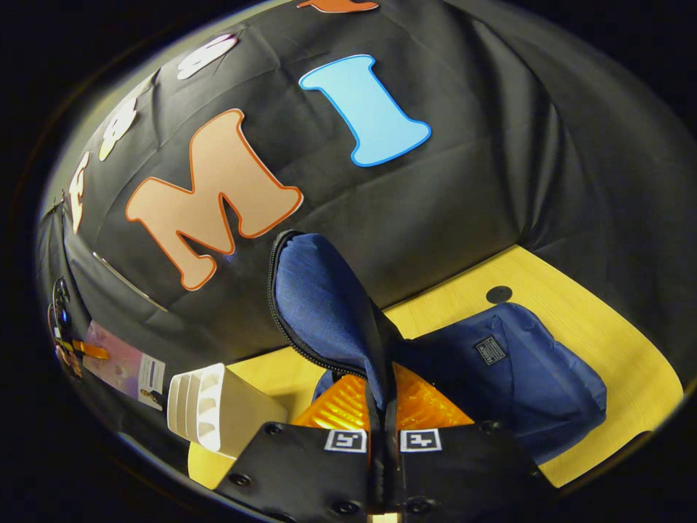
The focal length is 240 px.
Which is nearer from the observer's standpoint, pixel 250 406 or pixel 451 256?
pixel 250 406

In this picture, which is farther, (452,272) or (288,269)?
(452,272)

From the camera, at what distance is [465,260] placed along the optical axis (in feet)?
1.56

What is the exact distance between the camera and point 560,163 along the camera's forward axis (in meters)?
0.31

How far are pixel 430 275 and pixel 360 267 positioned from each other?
162 millimetres

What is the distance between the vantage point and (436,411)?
0.07 meters

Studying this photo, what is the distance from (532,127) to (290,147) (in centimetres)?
49.9

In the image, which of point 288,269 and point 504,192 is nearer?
point 288,269

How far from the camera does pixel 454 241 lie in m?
0.45

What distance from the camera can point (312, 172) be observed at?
0.38m

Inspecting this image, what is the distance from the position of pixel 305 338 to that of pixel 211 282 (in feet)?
1.49

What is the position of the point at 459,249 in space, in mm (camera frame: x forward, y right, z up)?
(460, 240, 31)

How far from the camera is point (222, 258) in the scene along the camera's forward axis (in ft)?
1.41

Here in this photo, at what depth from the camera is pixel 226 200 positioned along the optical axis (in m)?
0.38

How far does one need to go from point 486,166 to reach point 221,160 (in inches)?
20.01

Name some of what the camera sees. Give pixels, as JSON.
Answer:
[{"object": "yellow table", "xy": [595, 327]}, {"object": "blue fabric schoolbag", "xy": [523, 378]}]

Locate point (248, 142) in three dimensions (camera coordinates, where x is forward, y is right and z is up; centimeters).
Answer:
(33.8, -19.0, 24.1)

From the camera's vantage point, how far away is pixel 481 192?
392 millimetres
